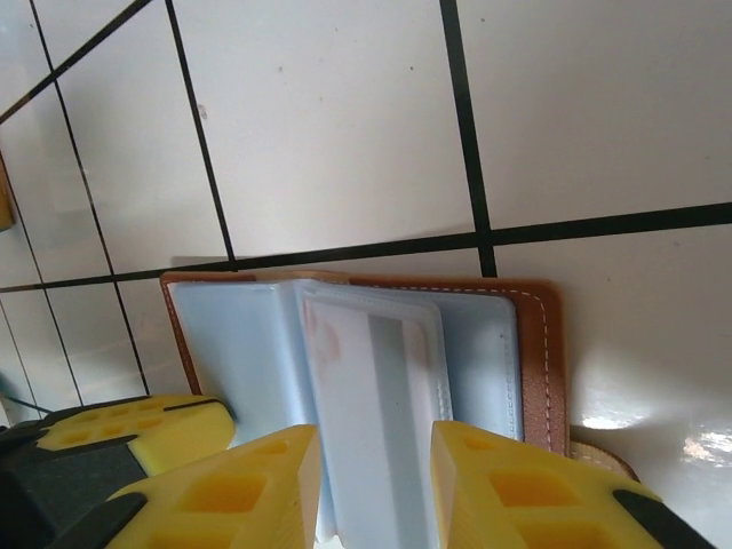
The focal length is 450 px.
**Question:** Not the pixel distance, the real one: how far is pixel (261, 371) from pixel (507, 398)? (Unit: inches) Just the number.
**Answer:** 3.4

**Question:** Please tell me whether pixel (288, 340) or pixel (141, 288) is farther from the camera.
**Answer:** pixel (141, 288)

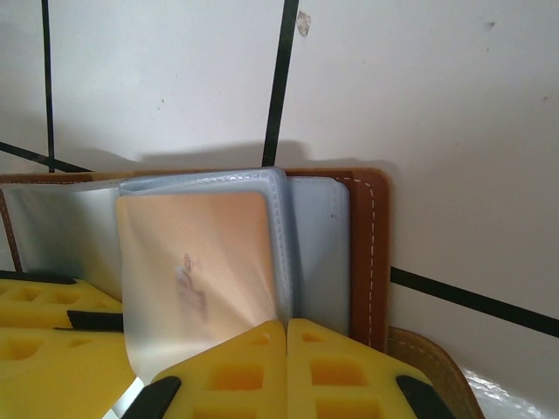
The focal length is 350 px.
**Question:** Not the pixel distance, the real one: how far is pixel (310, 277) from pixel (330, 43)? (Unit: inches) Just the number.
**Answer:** 2.3

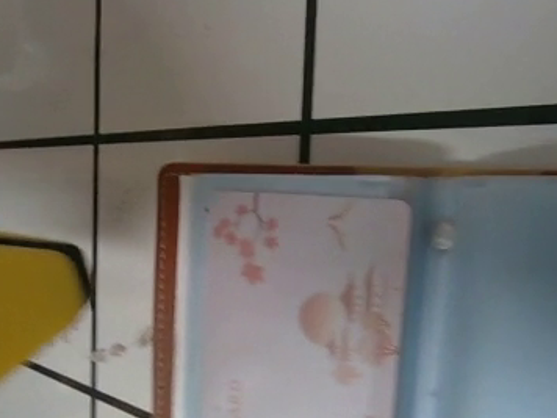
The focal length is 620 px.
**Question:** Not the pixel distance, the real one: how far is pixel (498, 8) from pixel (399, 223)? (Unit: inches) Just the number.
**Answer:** 1.9

